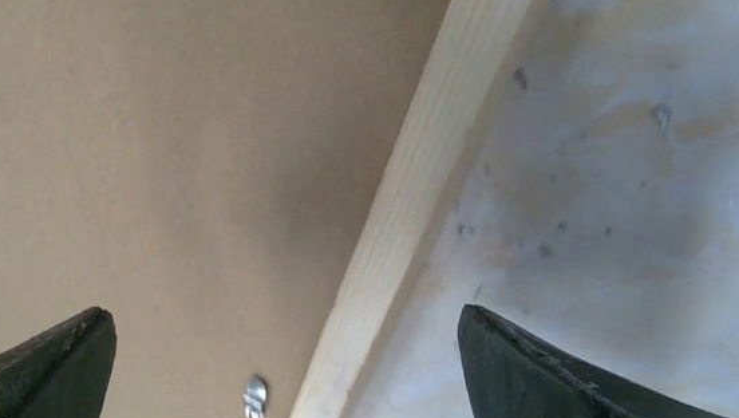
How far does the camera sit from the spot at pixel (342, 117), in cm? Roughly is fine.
approx. 16 cm

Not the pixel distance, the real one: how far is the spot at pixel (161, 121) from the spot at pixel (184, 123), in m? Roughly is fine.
approx. 0.01 m

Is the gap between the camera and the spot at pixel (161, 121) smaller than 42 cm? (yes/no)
yes

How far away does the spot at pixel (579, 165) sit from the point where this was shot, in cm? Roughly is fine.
approx. 14 cm

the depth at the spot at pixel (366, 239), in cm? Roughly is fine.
approx. 17 cm

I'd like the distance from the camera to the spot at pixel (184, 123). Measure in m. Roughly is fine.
approx. 0.18 m

